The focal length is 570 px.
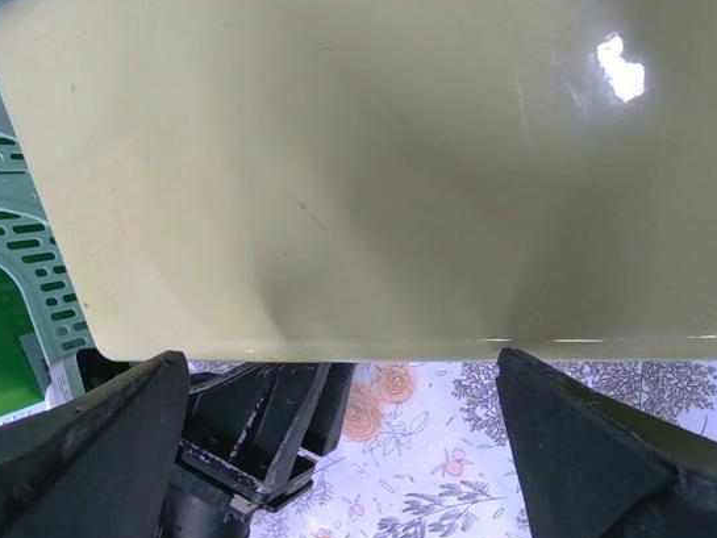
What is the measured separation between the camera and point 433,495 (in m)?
0.381

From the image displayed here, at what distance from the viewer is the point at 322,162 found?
0.490 ft

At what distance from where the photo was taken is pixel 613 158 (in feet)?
0.399

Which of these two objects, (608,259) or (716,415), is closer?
(608,259)

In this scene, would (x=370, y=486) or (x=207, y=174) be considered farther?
(x=370, y=486)

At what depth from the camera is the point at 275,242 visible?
0.163m

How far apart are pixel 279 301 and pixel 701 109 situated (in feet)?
0.374

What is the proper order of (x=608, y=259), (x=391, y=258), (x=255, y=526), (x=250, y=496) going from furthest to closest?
(x=255, y=526) → (x=250, y=496) → (x=391, y=258) → (x=608, y=259)

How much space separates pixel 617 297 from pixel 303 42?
9.6 cm

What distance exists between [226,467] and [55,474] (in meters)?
0.199

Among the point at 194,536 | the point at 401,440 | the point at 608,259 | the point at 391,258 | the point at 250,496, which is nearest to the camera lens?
the point at 608,259

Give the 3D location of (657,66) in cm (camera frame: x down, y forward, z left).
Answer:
(-4.0, 11.4, -5.9)

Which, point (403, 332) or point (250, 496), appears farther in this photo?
point (250, 496)

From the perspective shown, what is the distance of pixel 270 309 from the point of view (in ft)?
0.560

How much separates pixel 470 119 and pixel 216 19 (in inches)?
2.83

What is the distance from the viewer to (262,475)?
26.4 centimetres

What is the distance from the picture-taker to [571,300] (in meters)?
0.133

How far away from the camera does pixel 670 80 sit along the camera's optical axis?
0.374ft

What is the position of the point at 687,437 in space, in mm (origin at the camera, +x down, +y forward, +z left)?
(25, 85, -49)

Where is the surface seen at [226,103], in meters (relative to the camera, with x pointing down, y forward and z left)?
(-0.045, 0.156, 0.036)

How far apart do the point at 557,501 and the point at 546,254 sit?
55mm

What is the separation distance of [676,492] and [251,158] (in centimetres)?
12.6

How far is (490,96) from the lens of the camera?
0.420ft
